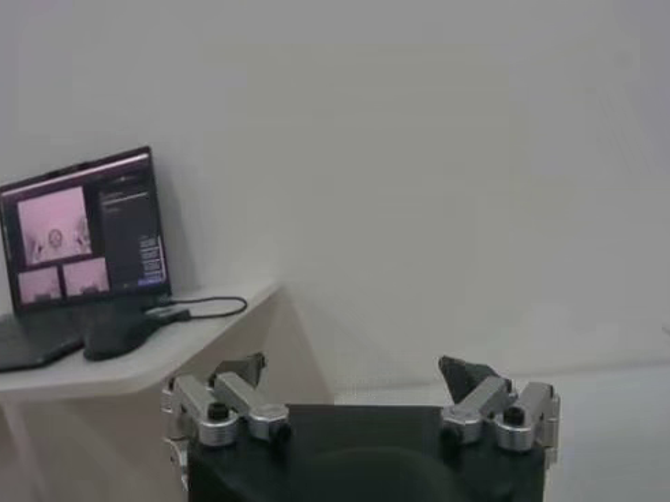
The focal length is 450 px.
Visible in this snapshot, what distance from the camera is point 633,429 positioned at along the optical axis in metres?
0.495

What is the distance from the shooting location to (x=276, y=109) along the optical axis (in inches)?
27.87

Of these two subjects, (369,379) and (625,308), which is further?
(369,379)

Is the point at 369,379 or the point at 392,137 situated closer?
the point at 392,137

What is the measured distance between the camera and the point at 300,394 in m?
0.764

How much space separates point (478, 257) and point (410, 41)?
1.065ft

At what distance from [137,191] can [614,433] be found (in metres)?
0.765

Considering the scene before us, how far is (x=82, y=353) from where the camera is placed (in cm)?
53.5

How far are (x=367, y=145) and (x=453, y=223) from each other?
0.173 metres

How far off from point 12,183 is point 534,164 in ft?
3.004

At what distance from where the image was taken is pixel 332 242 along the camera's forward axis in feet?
2.337

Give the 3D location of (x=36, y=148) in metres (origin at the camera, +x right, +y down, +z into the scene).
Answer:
(-0.566, -0.195, 0.845)

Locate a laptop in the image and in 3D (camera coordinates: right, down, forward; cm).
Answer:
(62,258), at (-50.0, 1.4, 81.7)

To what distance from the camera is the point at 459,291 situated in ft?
2.194

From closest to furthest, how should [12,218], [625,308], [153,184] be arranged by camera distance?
[625,308], [153,184], [12,218]

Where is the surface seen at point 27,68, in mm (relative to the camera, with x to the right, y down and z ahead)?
(-567, -336, 824)

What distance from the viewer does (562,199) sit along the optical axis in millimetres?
615

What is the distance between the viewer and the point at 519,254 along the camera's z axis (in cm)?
63.9
